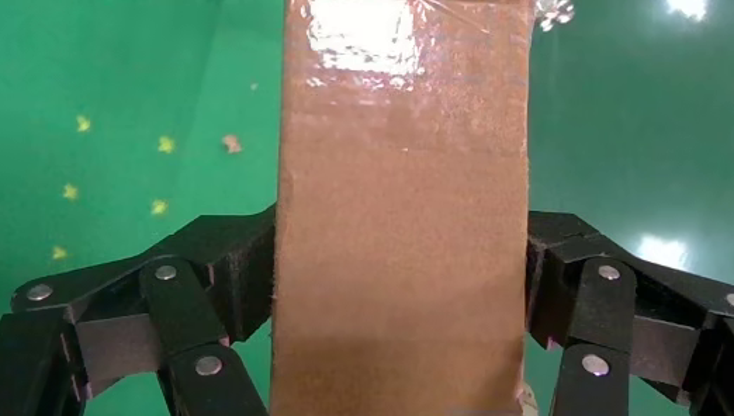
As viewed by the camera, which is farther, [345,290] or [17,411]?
[345,290]

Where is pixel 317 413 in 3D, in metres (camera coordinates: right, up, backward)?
(-0.010, -0.041, -0.125)

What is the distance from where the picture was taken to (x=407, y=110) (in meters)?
0.121

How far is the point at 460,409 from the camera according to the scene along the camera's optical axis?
4.97 inches

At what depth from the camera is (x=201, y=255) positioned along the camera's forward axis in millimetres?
119

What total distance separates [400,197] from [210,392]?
0.055 m

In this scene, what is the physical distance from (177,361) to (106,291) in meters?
0.028

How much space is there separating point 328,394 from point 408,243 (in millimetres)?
34

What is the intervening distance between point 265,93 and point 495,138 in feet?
1.151

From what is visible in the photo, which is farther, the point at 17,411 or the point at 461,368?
the point at 461,368

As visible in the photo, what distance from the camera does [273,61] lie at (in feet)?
1.496

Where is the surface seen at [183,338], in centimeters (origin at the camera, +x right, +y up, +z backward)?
(-2.8, -2.0, -9.4)

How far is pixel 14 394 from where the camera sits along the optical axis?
3.27 inches

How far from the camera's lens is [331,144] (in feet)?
0.396

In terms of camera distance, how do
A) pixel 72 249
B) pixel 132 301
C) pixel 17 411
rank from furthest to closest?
pixel 72 249, pixel 132 301, pixel 17 411

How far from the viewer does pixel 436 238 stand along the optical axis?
0.406 ft

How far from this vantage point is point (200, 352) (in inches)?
3.59

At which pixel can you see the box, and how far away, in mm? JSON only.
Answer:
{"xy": [405, 148], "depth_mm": 122}
